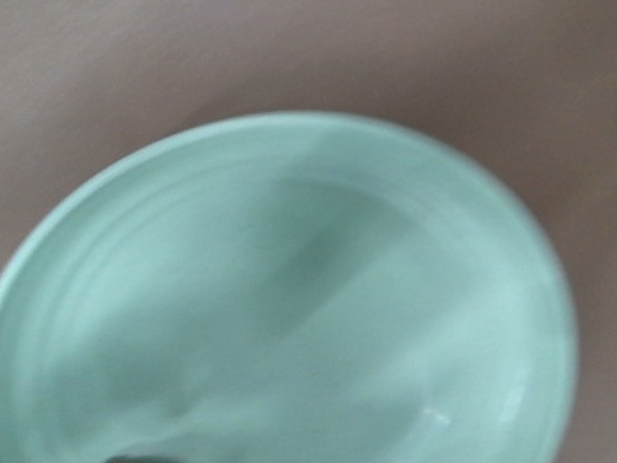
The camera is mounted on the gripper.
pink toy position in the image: No pink toy in view.
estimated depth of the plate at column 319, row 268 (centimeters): 19.2
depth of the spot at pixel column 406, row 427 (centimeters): 21.2
